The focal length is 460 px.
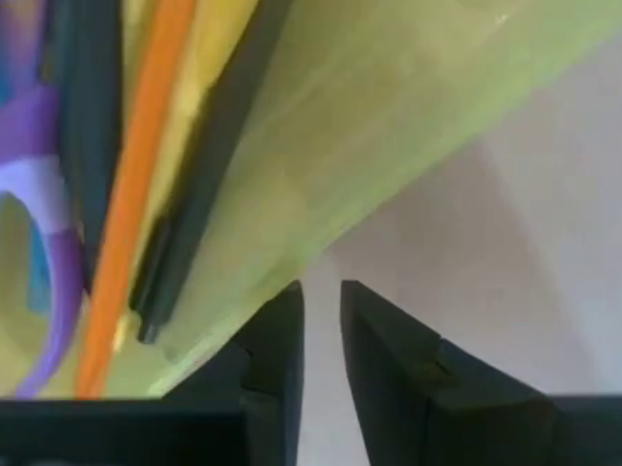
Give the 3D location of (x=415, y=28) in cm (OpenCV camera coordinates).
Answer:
(2.5, -4.9, 10.8)

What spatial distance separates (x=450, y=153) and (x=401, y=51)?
0.093 ft

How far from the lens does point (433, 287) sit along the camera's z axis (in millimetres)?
125

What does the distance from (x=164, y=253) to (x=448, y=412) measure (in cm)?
7.7

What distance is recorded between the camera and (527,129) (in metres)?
0.114

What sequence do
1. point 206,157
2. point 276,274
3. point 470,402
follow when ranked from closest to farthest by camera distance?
point 470,402
point 206,157
point 276,274

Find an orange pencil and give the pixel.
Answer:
[137, 158]

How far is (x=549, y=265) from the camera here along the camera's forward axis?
0.120 m

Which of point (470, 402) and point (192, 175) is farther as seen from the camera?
point (192, 175)

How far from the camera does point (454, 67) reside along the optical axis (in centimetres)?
11.1

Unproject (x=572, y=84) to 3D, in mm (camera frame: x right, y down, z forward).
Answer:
(62, -36, 110)

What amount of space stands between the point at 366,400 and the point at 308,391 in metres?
0.056

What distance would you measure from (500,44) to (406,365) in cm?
8.3

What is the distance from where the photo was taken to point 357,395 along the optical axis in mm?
89

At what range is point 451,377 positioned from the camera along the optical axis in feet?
0.204

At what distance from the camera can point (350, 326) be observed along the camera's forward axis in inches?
3.77

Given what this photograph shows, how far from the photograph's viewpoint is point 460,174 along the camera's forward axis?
118 millimetres

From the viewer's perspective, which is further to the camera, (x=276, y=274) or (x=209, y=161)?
(x=276, y=274)
